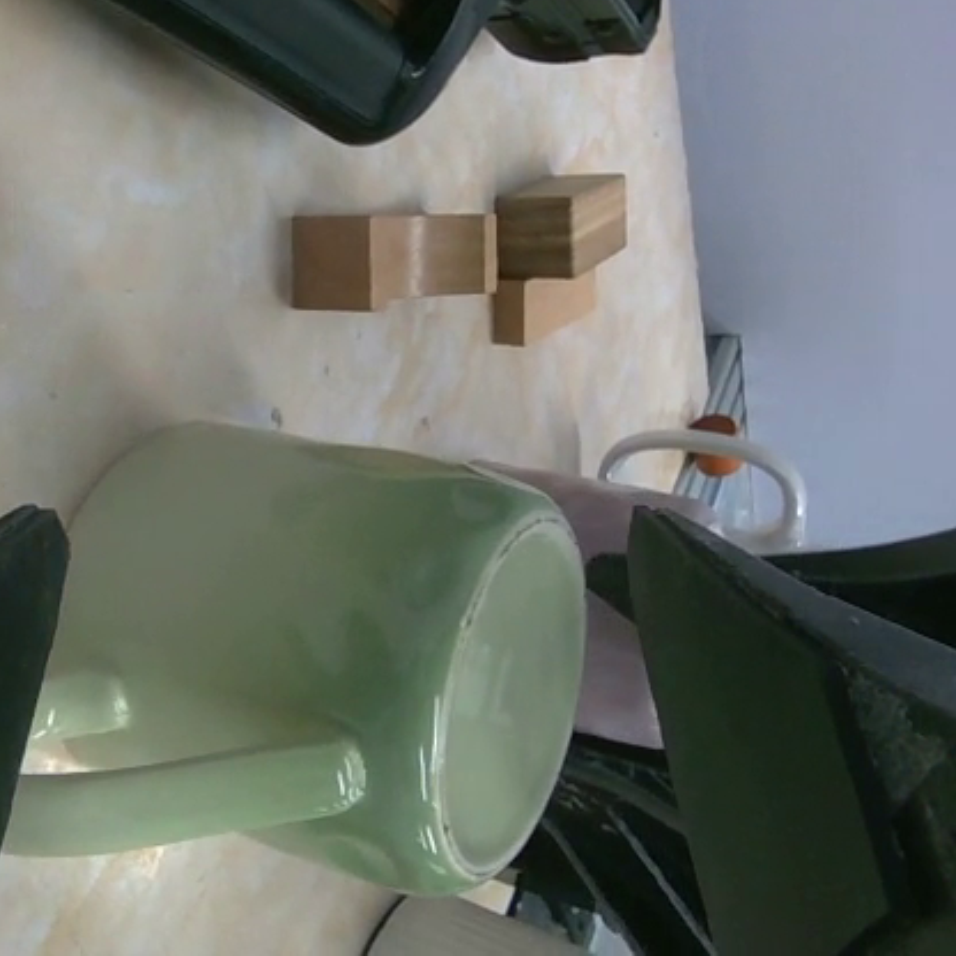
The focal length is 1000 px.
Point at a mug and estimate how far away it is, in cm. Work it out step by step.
Pixel: (315, 658)
Opposite edges: (279, 846), (342, 447)
Apparent size = √((342 - 279)² + (846 - 447)²) = 404 px
Physical size ≈ 7.5 cm
Distance = focal length × physical size / apparent size = 1000 × 7.5 / 404 = 18.6 cm
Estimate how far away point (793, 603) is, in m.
0.103
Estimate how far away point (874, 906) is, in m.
0.081
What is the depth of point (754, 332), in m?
0.703
